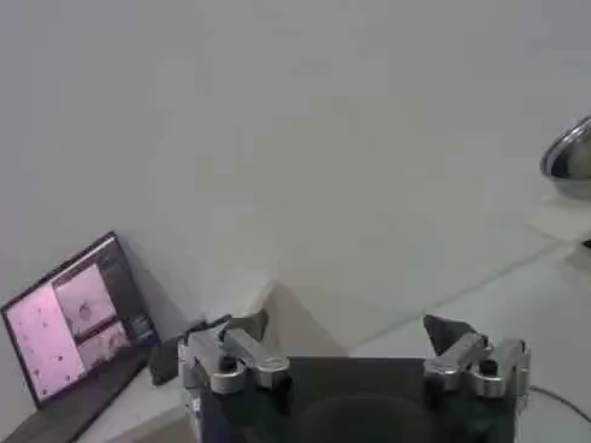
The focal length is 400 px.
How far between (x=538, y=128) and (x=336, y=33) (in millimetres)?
360

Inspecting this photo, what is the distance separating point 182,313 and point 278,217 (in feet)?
1.004

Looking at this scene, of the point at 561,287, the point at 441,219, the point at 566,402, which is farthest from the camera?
the point at 441,219

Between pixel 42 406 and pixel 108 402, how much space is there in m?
0.369

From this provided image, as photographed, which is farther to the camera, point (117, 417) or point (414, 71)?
point (414, 71)

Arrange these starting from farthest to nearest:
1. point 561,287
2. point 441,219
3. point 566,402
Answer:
point 441,219
point 561,287
point 566,402

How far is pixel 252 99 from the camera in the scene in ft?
2.301

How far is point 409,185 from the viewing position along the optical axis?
0.678 metres

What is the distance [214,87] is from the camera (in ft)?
2.333

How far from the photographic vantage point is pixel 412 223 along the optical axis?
2.281 feet

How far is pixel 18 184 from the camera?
33.78 inches

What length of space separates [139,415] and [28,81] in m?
0.656

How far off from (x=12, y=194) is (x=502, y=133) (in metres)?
0.958

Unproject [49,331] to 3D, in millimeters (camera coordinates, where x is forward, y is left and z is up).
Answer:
(889, 522, -236)

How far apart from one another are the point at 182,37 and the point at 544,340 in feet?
2.398

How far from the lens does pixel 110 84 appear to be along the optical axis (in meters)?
0.755

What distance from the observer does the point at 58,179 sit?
2.738ft

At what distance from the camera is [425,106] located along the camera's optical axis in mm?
637

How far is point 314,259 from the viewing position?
0.757 meters

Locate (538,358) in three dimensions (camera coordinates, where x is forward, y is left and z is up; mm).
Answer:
(467, -302, -170)

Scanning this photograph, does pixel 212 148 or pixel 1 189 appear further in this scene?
pixel 1 189

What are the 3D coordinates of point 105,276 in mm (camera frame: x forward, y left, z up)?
(832, 381, -111)

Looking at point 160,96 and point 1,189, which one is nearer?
point 160,96
